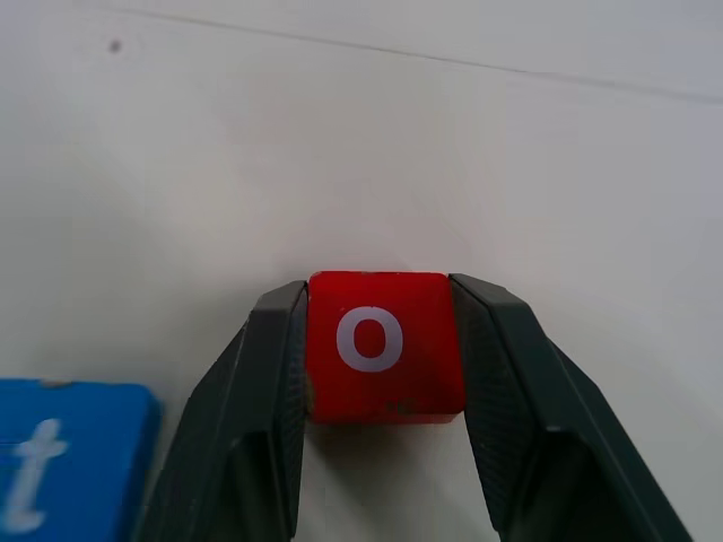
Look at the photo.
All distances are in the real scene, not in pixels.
how far the point at 403,462 from the point at 503,378
Around 4.5 cm, point to point.
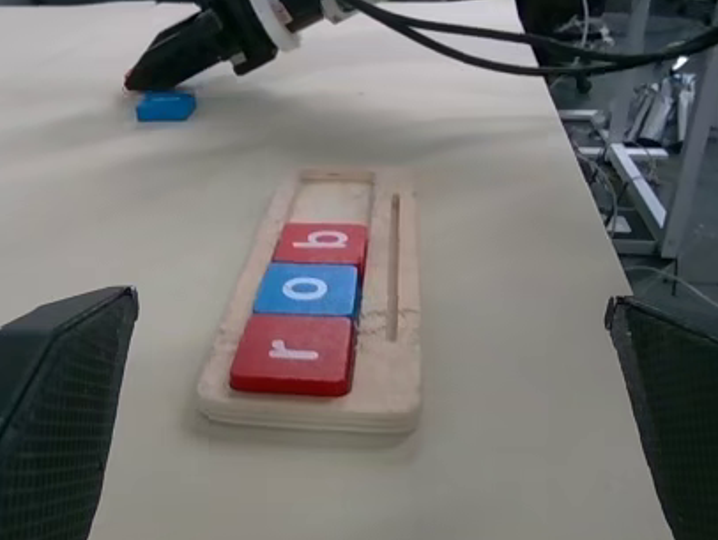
how far the point at 98,294 from the point at 529,162
Around 29.6 cm, point to point.
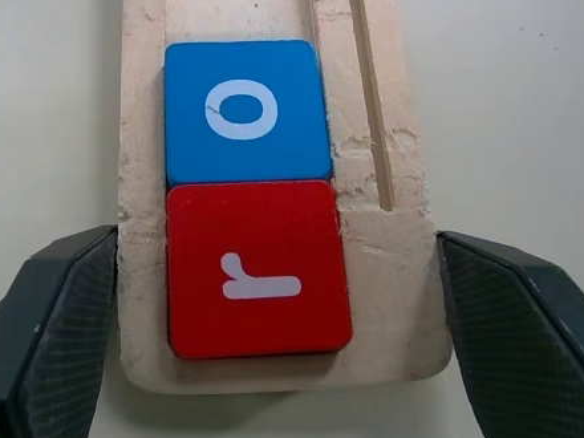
how far the point at 23,359 from the point at 381,177
Around 7.2 cm, point to point.
